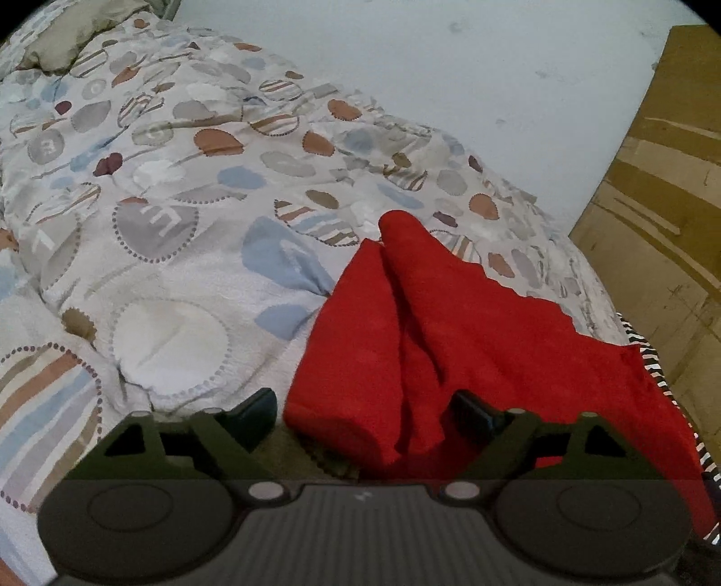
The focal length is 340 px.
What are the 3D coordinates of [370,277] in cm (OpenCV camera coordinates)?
(0.4, -2.2, 20.8)

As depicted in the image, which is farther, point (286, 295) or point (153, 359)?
point (286, 295)

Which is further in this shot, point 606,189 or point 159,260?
point 606,189

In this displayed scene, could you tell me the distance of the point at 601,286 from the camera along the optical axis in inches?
25.56

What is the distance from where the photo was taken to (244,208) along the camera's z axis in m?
0.237

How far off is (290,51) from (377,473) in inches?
62.23

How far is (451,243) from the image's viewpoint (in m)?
0.390

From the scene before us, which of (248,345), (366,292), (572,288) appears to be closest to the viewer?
(248,345)

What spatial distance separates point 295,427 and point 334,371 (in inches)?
1.21

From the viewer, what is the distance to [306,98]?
0.481 meters

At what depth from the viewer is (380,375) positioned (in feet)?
0.495

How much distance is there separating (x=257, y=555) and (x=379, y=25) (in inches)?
62.39

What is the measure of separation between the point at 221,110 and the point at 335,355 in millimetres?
375

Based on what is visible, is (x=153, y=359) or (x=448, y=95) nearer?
(x=153, y=359)

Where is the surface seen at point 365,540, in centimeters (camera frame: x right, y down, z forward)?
(0.0, 3.7, 4.5)

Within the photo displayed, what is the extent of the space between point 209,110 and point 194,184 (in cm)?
15.5

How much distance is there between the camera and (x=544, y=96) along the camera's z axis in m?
1.101

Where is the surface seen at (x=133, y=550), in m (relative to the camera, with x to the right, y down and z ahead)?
(-0.037, 0.038, 0.033)

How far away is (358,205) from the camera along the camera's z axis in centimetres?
36.6

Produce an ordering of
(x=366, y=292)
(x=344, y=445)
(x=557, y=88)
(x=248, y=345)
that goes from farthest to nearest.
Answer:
(x=557, y=88) → (x=366, y=292) → (x=248, y=345) → (x=344, y=445)

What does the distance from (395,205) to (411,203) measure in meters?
0.041

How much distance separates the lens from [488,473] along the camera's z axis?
0.068 meters

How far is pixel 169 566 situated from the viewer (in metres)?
0.032
